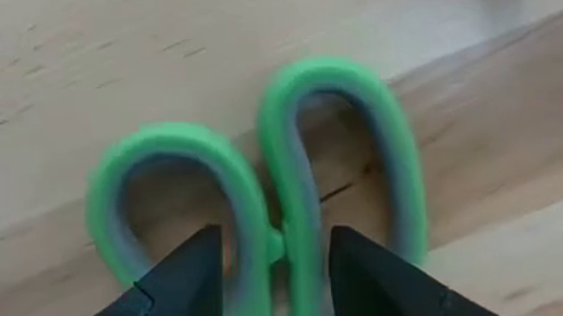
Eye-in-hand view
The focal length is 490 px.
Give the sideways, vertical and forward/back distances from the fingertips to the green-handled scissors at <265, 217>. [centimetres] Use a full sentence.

The fingertips will meet the green-handled scissors at <265, 217> after a gripper-frame move of 0.4cm left, 0.7cm up and 0.3cm forward.

